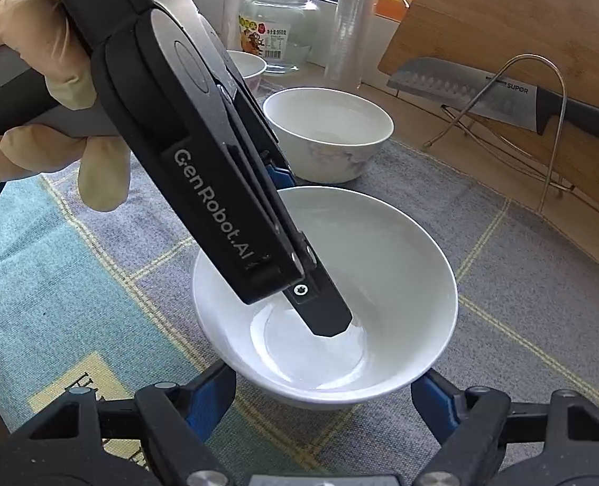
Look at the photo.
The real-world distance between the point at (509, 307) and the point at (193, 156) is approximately 10in.
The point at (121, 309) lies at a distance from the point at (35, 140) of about 5in.
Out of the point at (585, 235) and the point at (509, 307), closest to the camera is the point at (509, 307).
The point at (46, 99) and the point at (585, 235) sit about 18in from each other.
